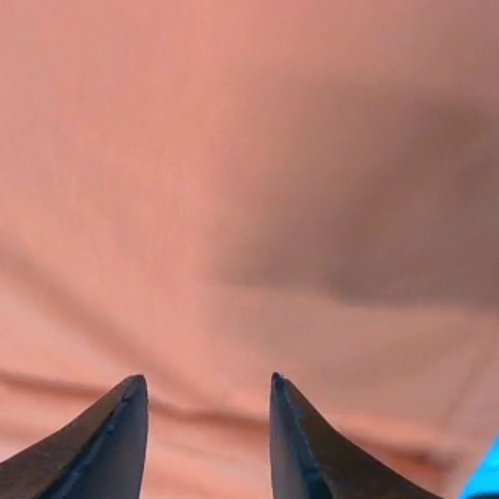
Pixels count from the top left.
Compared with the fingertips, the orange fabric at (24, 178) sits off to the side by 5.0 cm left.
